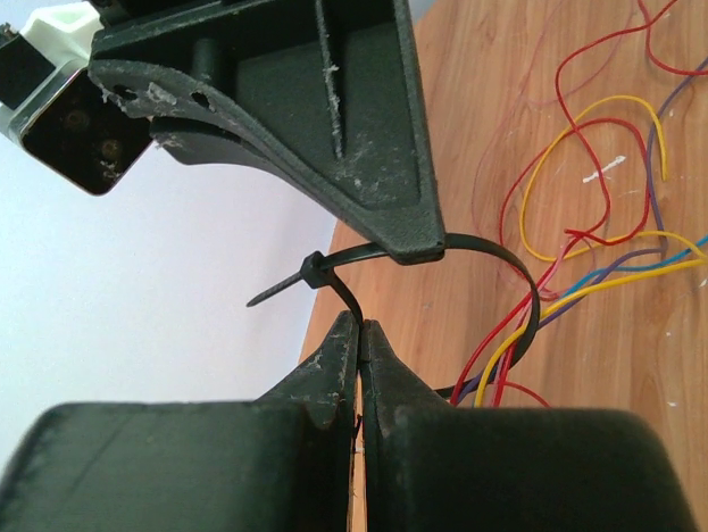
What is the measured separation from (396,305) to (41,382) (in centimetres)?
38.7

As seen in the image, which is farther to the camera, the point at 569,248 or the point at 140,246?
the point at 140,246

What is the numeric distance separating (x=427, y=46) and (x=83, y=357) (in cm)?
55.4

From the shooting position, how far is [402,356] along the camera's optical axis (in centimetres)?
36.4

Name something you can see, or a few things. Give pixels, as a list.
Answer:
- black zip tie (526,291)
- wires (581,238)

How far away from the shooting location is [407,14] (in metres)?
0.115

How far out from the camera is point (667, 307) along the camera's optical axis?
19.1 centimetres

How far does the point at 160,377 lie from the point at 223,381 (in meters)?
0.073

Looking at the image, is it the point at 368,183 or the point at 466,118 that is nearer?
the point at 368,183

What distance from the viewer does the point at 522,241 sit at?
286 mm

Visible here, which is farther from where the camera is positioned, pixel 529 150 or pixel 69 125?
pixel 529 150

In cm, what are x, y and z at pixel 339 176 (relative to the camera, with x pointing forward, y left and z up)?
(11.2, 0.4, 2.2)

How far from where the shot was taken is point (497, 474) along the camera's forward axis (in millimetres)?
31

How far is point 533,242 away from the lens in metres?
0.278

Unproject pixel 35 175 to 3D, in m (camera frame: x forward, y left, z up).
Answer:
(0.500, 0.358, 0.102)

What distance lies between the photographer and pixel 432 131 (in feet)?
1.524

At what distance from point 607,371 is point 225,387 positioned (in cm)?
45.8

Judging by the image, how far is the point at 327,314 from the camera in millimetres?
542
